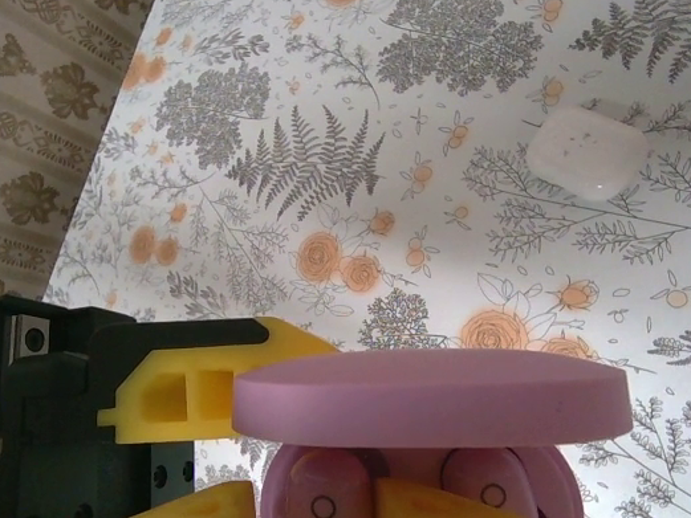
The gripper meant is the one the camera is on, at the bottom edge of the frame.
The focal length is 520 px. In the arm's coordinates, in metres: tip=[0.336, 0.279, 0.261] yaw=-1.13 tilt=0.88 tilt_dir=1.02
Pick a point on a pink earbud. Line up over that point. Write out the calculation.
Pink earbud: at (321, 497)
Spot straight below the gripper: (314, 502)
Gap right in the picture: about 0.006 m
Gap up in the picture: about 0.001 m
Picture right, in the arm's axes = (cos(yaw), sin(yaw)) = (cos(-1.13), sin(-1.13)) = (0.427, -0.904)
Picture up, in the arm's axes = (-sin(yaw), cos(yaw)) = (0.904, 0.427)
Move = gap right * picture right + gap up * picture up = 0.006 * (0.427, -0.904) + 0.001 * (0.904, 0.427) = (0.003, -0.005) m
New position = tip + move = (0.336, 0.279) + (0.003, -0.005) = (0.339, 0.274) m
Distance to move = sqrt(0.003^2 + (-0.005)^2) = 0.006 m
Lined up to begin with (within 0.02 m)? 0.006 < 0.02, so yes
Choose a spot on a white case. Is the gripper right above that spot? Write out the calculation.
White case: at (589, 150)
Spot straight below the gripper: (314, 502)
Gap right in the picture: about 0.047 m
Gap up in the picture: about 0.167 m
Picture right, in the arm's axes = (cos(yaw), sin(yaw)) = (cos(-1.13), sin(-1.13)) = (0.427, -0.904)
Picture up, in the arm's axes = (-sin(yaw), cos(yaw)) = (0.904, 0.427)
Move = gap right * picture right + gap up * picture up = 0.047 * (0.427, -0.904) + 0.167 * (0.904, 0.427) = (0.171, 0.029) m
New position = tip + move = (0.336, 0.279) + (0.171, 0.029) = (0.507, 0.308) m
Distance to move = sqrt(0.171^2 + 0.029^2) = 0.173 m
Lined up (within 0.02 m)? 0.173 >= 0.02, so no
